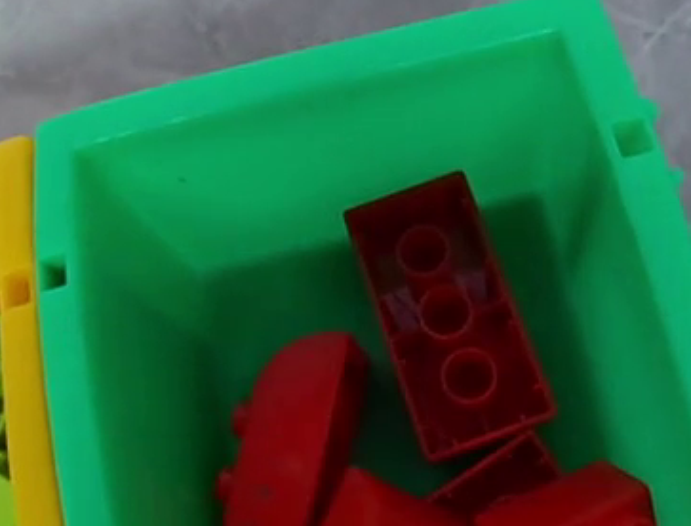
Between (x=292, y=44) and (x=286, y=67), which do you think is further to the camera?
(x=292, y=44)

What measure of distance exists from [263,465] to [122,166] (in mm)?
71

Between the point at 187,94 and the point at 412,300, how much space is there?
73mm

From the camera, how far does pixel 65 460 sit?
13.6cm

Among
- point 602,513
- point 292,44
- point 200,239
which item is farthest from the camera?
point 292,44

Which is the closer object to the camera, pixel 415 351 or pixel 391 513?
pixel 391 513

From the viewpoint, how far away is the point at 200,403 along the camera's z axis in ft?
0.645

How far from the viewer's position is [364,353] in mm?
196

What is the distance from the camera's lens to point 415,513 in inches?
5.97

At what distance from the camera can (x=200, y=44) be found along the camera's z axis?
25.4 centimetres

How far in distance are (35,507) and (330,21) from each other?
17.3 cm

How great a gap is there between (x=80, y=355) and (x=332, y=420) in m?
0.060

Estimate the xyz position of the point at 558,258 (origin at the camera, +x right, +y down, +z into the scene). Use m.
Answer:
(0.055, -0.001, 0.206)

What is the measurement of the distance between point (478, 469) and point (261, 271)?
84 millimetres

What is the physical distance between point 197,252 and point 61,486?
0.284ft

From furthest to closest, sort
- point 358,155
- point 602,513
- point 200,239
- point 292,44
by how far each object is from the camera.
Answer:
point 292,44 → point 200,239 → point 358,155 → point 602,513

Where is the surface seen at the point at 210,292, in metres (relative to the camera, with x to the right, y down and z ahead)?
(-0.038, 0.008, 0.222)

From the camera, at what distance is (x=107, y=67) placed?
0.259 m

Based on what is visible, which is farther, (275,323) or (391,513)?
(275,323)

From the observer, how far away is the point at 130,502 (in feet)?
0.461

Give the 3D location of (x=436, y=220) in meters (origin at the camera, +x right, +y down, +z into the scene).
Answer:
(0.022, -0.010, 0.195)

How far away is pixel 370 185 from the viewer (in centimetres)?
19.0

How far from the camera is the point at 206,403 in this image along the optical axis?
202 millimetres
